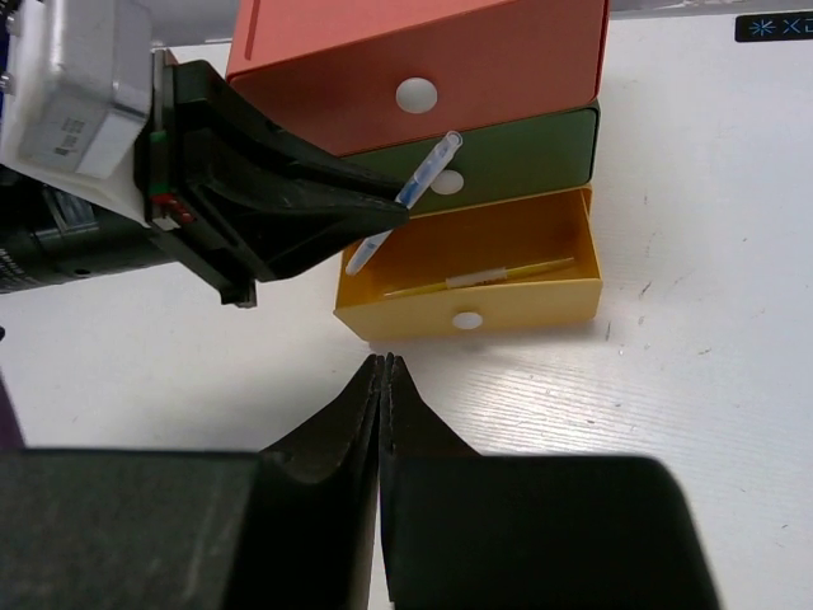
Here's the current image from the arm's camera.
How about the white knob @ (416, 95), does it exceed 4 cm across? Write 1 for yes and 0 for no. 0
